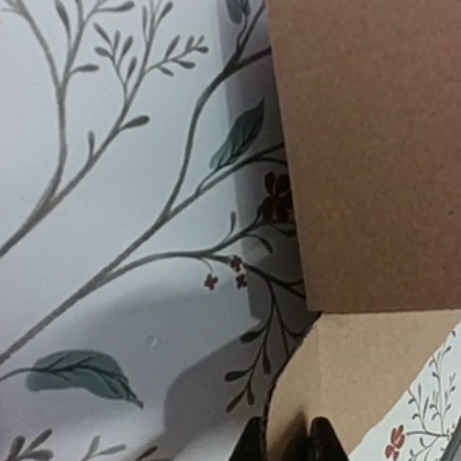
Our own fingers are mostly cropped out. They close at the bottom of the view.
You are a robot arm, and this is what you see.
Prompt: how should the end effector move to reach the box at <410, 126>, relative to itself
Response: In the tool frame, the box at <410, 126> is offset from the fingertips by 24 millimetres to the right, 62 millimetres up and 25 millimetres forward.

